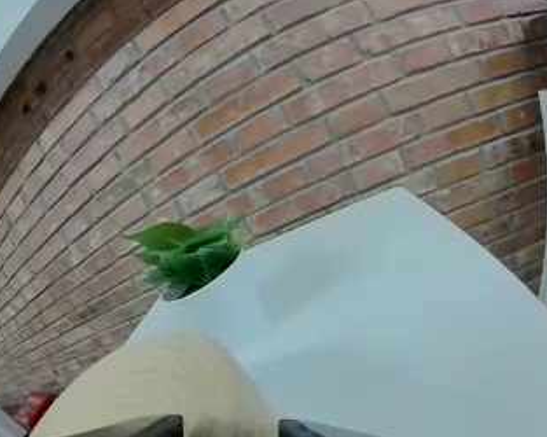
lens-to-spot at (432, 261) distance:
11.1 inches.
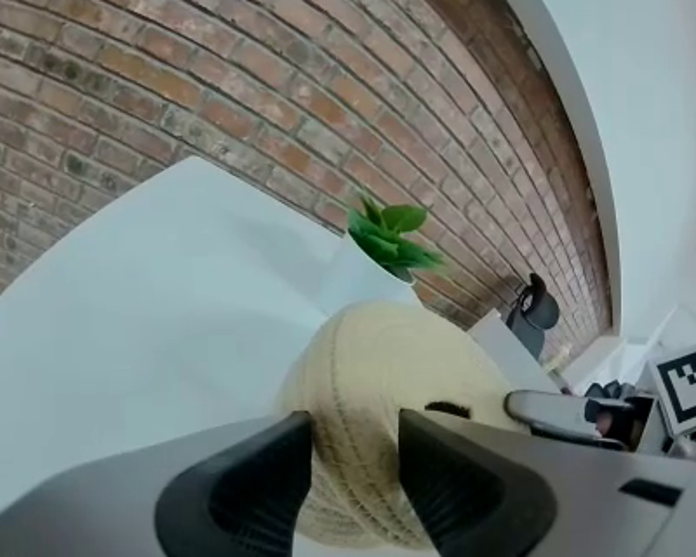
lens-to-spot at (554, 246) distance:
35.9 inches.
